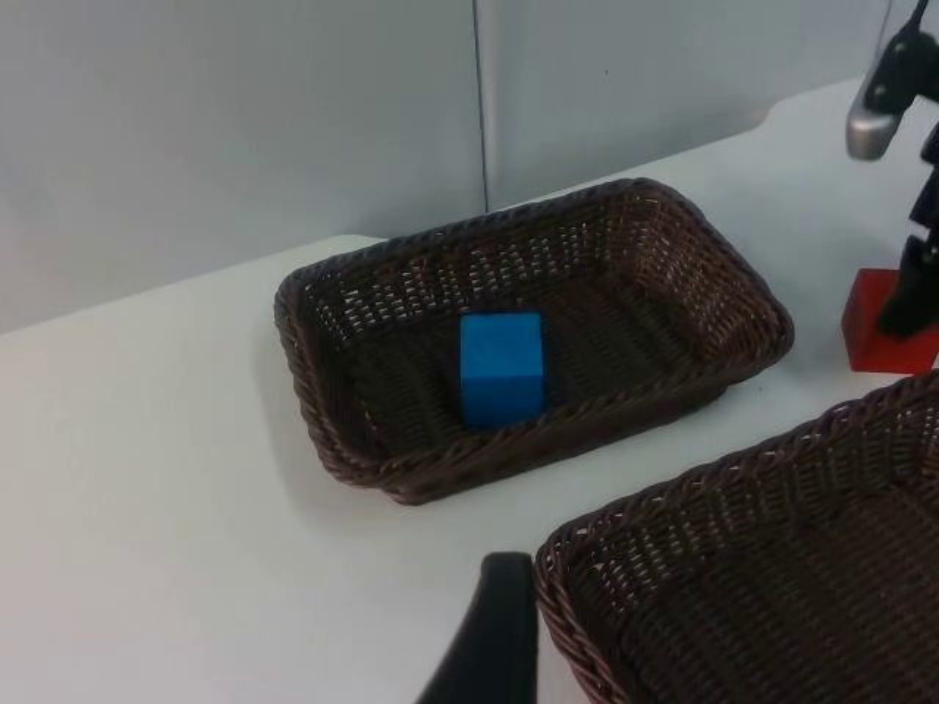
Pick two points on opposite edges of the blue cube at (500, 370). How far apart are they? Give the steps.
Real size ≈ 5.0 cm
Edge pixels: (459, 370), (545, 370)
Apparent size = 545 - 459 = 86 px
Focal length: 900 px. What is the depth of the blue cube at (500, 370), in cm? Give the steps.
Depth = focal length * real size / apparent size = 900 * 5.0 / 86 = 52.3 cm
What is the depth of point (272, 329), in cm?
66.2
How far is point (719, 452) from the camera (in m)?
0.562
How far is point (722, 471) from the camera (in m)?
0.478
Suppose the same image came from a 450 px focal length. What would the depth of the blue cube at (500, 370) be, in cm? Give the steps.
Depth = focal length * real size / apparent size = 450 * 5.0 / 86 = 26.2 cm
